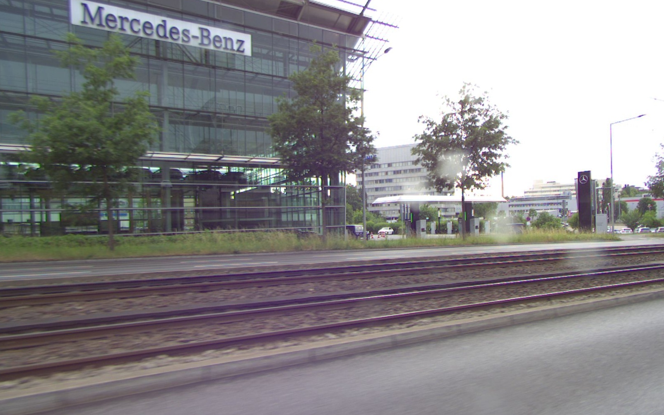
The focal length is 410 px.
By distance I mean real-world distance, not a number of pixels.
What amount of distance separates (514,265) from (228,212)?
2049 inches

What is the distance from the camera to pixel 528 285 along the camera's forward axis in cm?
985

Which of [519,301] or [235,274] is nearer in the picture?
[519,301]

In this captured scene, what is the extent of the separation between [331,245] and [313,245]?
4.02 ft

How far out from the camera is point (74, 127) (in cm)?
1718

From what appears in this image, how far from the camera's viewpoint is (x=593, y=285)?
9.32 metres

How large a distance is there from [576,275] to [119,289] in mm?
11527

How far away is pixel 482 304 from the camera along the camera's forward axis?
727 cm

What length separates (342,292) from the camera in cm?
830

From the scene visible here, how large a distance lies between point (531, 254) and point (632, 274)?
13.3 feet

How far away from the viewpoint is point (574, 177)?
58828 millimetres

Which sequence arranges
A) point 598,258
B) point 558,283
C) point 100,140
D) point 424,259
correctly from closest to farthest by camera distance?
point 558,283
point 424,259
point 598,258
point 100,140

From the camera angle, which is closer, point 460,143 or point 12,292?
point 12,292

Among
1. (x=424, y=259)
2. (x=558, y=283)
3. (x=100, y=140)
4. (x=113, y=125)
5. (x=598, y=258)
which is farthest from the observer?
(x=113, y=125)

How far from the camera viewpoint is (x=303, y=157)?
908 inches

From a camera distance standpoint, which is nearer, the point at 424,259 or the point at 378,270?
the point at 378,270

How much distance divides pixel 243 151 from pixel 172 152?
6304 millimetres

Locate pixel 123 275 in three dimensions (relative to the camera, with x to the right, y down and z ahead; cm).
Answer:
(-487, 153, 959)

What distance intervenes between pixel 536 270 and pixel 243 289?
8466mm

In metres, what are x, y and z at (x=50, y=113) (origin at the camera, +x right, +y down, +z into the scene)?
(-12.37, -3.96, 18.31)

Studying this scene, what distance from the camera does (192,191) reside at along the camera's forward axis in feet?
110

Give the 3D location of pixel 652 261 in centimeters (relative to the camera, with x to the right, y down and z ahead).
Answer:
(1201, 195, 1500)

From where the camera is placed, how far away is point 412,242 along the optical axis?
27.2 metres
